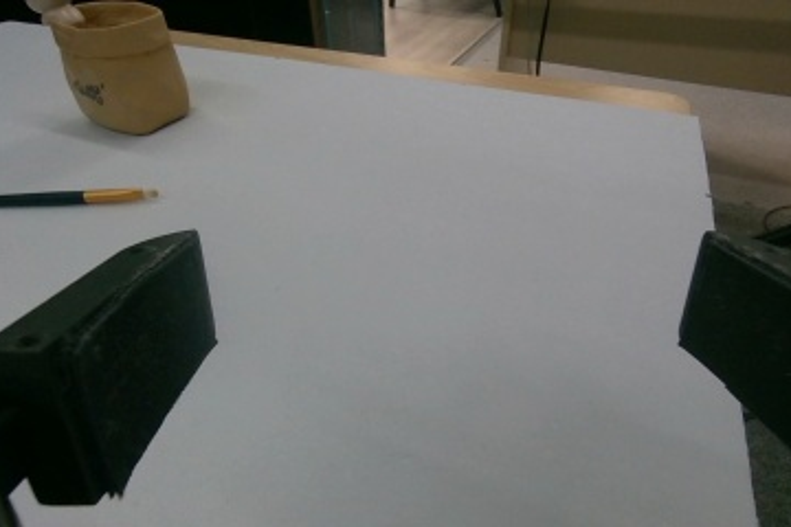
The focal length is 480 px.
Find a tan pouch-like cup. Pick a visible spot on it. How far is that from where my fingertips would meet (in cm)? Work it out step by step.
Where the fingertips would meet: pixel (458, 290), depth: about 11.2 cm
Tan pouch-like cup: pixel (121, 66), depth: about 33.1 cm
Ahead = object depth - fingertip depth = 33.1 - 11.2 = 21.9 cm
Right of the fingertips: about -21.8 cm
Down from the fingertips: about -14.4 cm
Straight-line distance = sqrt(ahead^2 + right^2 + down^2) = sqrt(21.9^2 + (-21.8)^2 + (-14.4)^2) = 34.1 cm
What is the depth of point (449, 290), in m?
0.235
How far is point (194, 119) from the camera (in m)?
0.385
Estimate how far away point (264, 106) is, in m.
0.402
